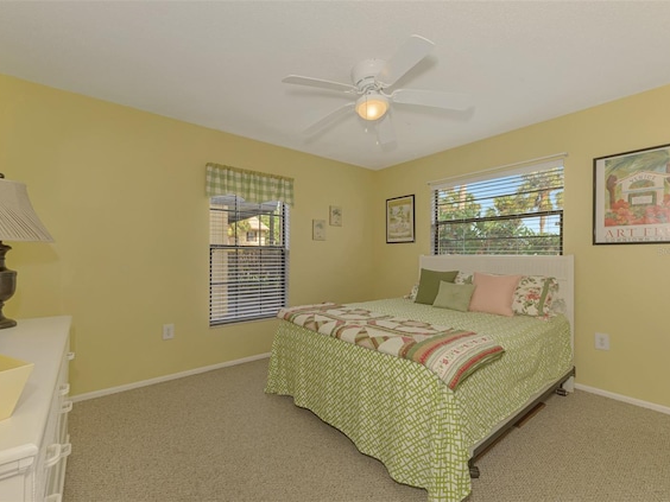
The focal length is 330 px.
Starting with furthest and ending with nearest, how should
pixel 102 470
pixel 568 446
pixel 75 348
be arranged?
1. pixel 75 348
2. pixel 568 446
3. pixel 102 470

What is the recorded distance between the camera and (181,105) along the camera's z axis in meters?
2.72

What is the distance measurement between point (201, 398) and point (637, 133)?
13.1ft

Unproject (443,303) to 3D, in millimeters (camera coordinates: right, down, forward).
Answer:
(991, 480, 3081)

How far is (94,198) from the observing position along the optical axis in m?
2.59

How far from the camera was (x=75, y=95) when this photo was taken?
2497mm

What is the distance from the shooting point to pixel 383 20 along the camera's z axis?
1774 millimetres

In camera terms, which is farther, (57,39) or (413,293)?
(413,293)

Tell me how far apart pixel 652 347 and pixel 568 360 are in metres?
0.55

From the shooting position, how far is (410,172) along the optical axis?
4.32 m

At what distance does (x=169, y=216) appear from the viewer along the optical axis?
2987mm

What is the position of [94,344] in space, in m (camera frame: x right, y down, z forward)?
(-1.96, 0.76, 2.59)

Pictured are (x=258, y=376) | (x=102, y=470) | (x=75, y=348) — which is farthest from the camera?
(x=258, y=376)

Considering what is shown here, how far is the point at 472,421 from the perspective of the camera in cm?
168

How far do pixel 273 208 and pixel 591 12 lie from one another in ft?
9.76

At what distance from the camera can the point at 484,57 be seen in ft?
6.99

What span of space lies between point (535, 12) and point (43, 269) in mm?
3556

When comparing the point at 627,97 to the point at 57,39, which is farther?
the point at 627,97

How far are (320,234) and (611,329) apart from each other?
2913 millimetres

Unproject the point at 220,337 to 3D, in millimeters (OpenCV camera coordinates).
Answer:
(-1178, 887, 3322)

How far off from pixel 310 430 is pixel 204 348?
1.53 metres

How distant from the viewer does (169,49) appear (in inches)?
78.2

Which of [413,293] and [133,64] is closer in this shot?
[133,64]
